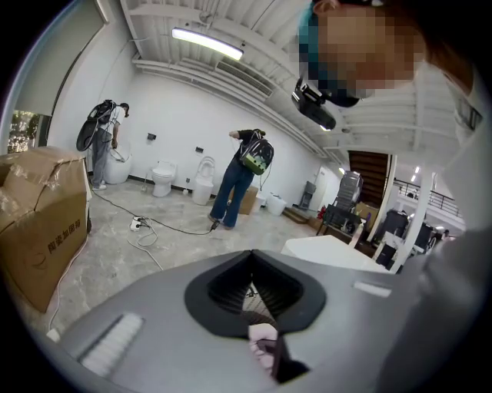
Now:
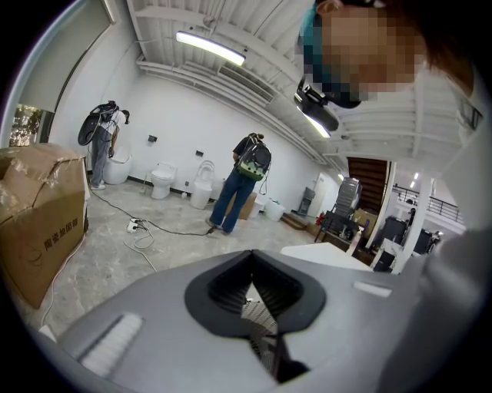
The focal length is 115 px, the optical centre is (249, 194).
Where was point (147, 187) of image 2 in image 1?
[149, 185]
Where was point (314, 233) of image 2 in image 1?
[316, 227]
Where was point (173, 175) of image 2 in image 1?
[174, 172]
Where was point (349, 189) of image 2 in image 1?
[350, 183]
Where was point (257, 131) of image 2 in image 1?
[257, 126]
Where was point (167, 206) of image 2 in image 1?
[169, 204]
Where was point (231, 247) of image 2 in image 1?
[234, 242]
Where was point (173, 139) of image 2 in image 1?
[172, 136]
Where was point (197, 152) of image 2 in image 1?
[197, 148]
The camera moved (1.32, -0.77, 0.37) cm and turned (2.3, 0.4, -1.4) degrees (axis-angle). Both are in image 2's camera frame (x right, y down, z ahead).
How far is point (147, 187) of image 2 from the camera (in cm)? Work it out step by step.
In image 1: (149, 185)
Lens distortion: too large to triangulate
Estimated depth ≈ 199.1 cm
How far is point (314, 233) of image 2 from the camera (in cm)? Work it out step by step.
In image 1: (316, 227)
Lens distortion: too large to triangulate
Estimated depth ≈ 297.6 cm
